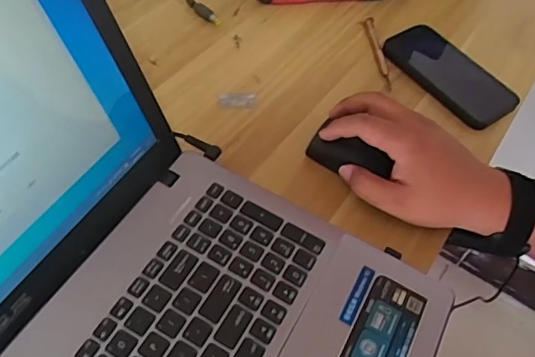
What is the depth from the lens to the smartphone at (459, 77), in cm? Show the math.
Edge pixels: (394, 35), (502, 118)
True size across the view: about 14.9 cm
Apparent size = sqrt((502 - 394)^2 + (118 - 35)^2) = 136 px
Focal length: about 490 px
Depth = focal length * true size / apparent size = 490 * 14.9 / 136 = 53.7 cm
